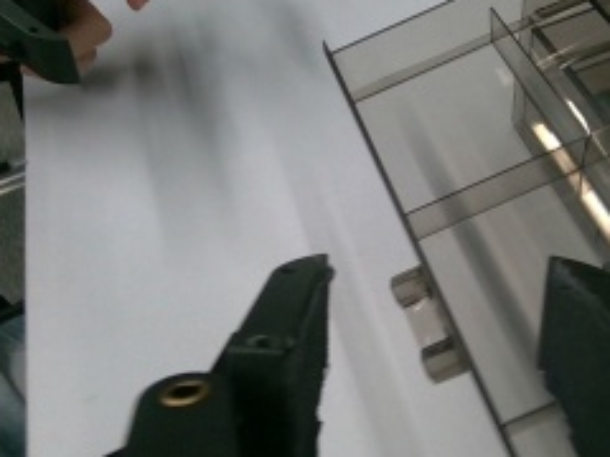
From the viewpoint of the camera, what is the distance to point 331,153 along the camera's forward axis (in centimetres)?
31.3

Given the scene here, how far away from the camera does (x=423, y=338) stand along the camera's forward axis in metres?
0.157

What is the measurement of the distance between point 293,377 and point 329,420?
17.5 centimetres

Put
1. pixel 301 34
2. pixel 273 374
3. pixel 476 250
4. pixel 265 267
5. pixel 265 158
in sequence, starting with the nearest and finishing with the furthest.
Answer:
pixel 273 374 → pixel 476 250 → pixel 265 267 → pixel 265 158 → pixel 301 34

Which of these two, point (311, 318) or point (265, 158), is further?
point (265, 158)

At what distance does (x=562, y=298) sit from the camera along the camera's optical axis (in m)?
0.086

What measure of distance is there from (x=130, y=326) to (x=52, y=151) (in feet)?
0.486

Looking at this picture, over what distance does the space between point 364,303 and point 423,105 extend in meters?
0.126

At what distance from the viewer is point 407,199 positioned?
282 millimetres

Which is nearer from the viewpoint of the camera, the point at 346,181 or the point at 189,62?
the point at 346,181

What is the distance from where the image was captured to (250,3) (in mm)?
408

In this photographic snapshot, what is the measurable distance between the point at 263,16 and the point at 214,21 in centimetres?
3.6

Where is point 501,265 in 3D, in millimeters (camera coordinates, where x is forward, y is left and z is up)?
(247, -92, -17)

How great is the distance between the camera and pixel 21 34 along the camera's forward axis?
240 mm

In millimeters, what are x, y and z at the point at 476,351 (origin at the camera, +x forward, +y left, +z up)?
(229, -74, -53)

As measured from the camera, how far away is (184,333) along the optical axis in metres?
0.276

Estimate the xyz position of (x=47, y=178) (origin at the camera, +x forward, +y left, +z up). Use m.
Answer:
(0.361, 0.155, 0.029)

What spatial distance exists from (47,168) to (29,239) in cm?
5.2

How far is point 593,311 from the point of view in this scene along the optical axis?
75mm

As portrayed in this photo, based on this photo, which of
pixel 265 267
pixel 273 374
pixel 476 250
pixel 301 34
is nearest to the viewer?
pixel 273 374

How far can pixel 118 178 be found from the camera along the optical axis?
34.7 cm

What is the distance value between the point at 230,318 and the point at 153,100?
0.175m

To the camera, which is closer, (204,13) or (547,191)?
(547,191)
